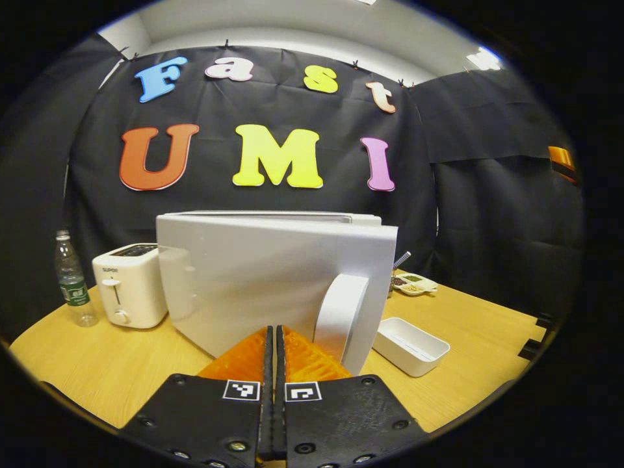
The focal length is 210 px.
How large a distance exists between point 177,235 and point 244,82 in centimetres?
88.6

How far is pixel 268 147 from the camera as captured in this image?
724mm

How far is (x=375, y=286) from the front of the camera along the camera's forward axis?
133mm

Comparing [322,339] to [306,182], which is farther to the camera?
[306,182]

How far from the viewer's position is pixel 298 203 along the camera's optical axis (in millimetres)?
779

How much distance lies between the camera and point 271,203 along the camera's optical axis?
0.744m

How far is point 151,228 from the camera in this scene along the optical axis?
55.3 cm

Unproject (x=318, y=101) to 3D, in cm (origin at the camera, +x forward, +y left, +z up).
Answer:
(79.4, -5.5, 70.3)

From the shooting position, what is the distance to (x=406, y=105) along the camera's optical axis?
37.07 inches

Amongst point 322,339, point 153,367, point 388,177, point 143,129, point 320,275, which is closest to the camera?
point 322,339

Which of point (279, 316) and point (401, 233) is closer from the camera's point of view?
point (279, 316)

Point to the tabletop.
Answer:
(129, 364)

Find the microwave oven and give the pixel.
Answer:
[272, 279]

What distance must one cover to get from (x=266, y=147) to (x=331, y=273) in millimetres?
731

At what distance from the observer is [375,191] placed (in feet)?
2.848

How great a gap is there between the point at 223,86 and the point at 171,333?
3.273 feet

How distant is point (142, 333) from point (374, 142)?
1108mm

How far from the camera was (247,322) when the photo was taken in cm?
16.9

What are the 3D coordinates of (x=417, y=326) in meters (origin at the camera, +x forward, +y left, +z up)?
(0.369, -0.238, -0.223)
